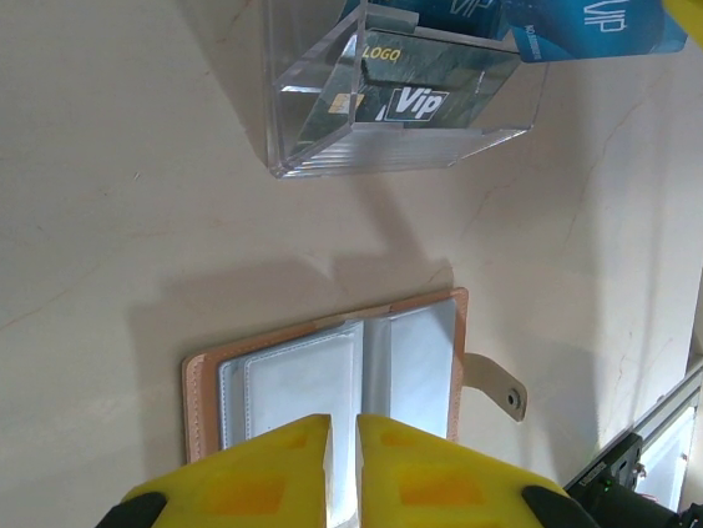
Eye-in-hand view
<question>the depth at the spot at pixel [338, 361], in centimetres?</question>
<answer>21.0 centimetres</answer>
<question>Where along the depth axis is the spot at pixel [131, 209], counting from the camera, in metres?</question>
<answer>0.153 metres</answer>
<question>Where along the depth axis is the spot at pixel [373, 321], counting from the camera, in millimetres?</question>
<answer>222 millimetres</answer>
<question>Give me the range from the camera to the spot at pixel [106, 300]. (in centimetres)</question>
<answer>15.3 centimetres</answer>
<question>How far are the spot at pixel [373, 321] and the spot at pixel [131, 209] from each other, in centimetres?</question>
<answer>11.4 centimetres</answer>
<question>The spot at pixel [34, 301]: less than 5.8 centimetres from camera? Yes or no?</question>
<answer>no</answer>
